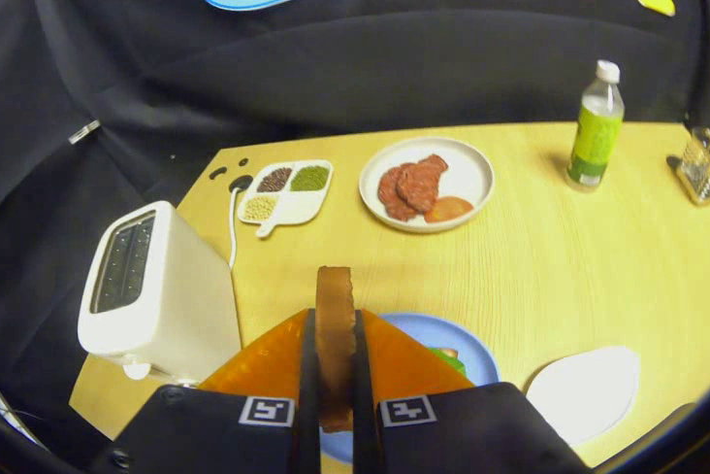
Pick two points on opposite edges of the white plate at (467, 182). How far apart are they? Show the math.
Actual size ≈ 20.7 cm
Edge pixels: (359, 185), (493, 185)
Size in pixels = 493 − 359 = 134 px
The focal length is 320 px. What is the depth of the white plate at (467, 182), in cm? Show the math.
Distance = focal length × actual size / size in pixels = 320 × 20.7 / 134 = 49.4 cm
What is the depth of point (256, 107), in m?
0.709
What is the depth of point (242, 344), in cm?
33.9
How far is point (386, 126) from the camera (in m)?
0.680
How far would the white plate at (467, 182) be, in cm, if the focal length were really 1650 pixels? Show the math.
Distance = focal length × actual size / size in pixels = 1650 × 20.7 / 134 = 254.9 cm
